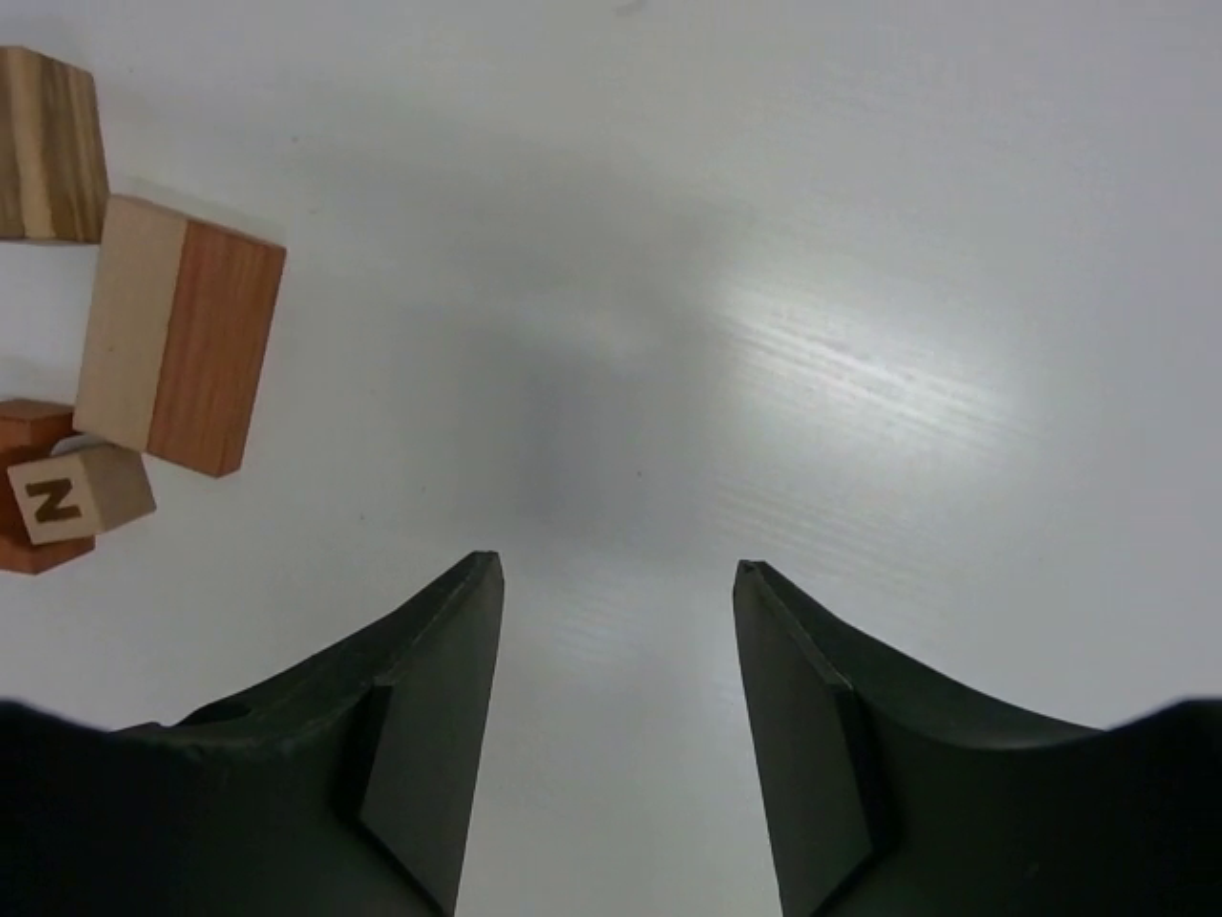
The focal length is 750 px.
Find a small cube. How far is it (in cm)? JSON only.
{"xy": [73, 495], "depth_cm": 27.0}
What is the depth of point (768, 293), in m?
0.27
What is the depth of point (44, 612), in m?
0.31
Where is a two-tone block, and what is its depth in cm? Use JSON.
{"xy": [184, 287], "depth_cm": 26.6}
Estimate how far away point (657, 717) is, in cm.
30.5
